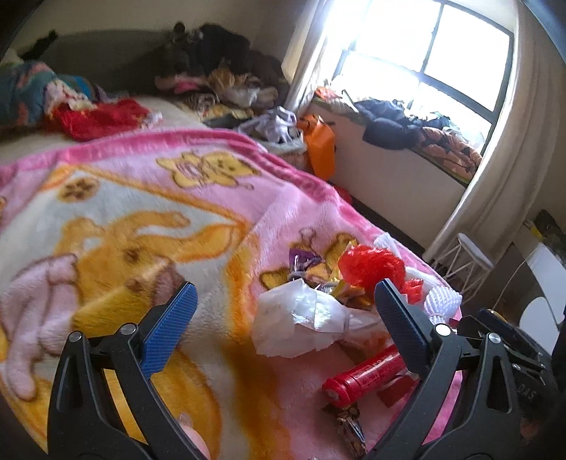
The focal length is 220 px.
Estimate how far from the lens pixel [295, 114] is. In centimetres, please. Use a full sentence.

Pixel [295, 114] lies at roughly 165.4 centimetres from the camera.

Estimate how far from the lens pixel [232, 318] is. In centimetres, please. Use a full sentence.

Pixel [232, 318] lies at roughly 17.4 centimetres from the camera.

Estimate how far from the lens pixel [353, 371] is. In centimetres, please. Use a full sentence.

Pixel [353, 371] lies at roughly 14.6 centimetres from the camera.

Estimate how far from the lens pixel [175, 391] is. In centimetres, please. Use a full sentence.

Pixel [175, 391] lies at roughly 11.5 centimetres from the camera.

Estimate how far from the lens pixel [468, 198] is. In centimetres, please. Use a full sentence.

Pixel [468, 198] lies at roughly 88.9 centimetres from the camera.

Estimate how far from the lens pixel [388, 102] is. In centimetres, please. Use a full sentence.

Pixel [388, 102] lies at roughly 135.9 centimetres from the camera.

